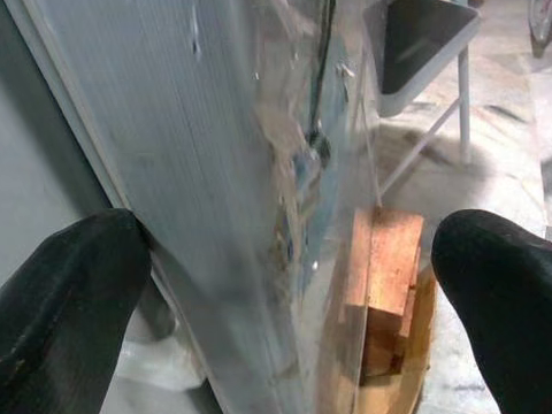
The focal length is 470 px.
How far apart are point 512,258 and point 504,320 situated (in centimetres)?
1.1

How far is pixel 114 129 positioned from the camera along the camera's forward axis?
0.078 meters

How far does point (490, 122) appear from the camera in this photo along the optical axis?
1.252 m

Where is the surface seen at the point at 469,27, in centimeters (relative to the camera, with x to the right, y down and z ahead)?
(36.5, -33.9, 88.4)

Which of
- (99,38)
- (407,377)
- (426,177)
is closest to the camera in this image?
(99,38)

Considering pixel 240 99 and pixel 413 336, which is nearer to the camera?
pixel 240 99

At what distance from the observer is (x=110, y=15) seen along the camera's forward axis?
0.217 feet

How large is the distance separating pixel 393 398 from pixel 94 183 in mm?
776

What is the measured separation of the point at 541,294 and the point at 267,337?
0.064m

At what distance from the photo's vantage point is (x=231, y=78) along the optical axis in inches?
2.81

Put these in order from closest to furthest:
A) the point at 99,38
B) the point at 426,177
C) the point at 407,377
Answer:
the point at 99,38 < the point at 407,377 < the point at 426,177

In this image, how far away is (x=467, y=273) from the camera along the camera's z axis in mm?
91

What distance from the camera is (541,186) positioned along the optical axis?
1.080 m

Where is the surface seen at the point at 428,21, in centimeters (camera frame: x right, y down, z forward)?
(28.6, -34.9, 88.0)

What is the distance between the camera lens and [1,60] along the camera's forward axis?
7.6 cm

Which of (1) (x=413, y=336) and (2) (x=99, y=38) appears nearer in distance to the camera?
(2) (x=99, y=38)

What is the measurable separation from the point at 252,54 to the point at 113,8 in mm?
22

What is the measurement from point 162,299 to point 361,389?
762mm

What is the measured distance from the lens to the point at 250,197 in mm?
85

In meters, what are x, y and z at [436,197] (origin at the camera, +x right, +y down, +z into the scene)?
(0.368, -0.022, 1.081)

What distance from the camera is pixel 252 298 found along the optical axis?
4.08 inches

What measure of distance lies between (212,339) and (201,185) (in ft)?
0.180
